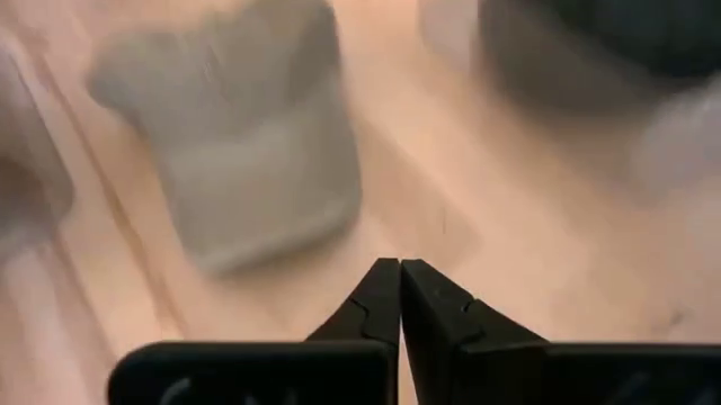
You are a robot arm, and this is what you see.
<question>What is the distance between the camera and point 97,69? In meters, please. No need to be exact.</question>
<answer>0.24 m</answer>
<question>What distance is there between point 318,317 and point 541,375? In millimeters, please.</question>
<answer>206 mm</answer>
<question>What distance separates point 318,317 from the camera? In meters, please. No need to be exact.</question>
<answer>0.23 m</answer>
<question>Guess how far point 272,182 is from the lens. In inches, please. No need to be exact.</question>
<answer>9 in</answer>
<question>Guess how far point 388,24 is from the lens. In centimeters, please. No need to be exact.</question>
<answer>31 cm</answer>
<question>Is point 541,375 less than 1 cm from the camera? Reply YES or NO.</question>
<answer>NO</answer>
